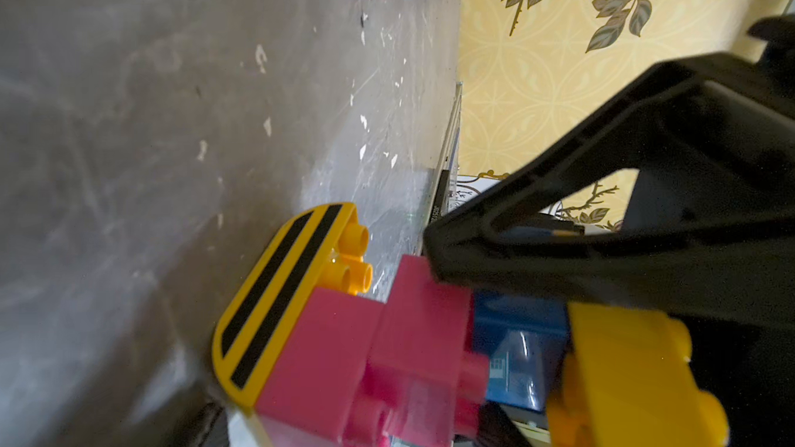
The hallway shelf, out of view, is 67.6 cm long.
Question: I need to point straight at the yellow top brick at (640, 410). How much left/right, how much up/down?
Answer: Right by 0.058 m, up by 0.020 m

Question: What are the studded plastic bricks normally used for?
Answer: They are normally used as toys for building things by snapping them together.

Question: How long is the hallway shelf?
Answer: The hallway shelf is 67.6 cm long.

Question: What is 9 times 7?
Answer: 63

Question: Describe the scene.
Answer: Colourful toy bricks in pink, yellow and blue sit close to the camera beside a grey, marbled surface with pale specks. A black gripper finger with a triangular opening reaches in from the right. Behind it is a pale yellow patterned wall with leaf designs.

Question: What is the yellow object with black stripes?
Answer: A toy building brick

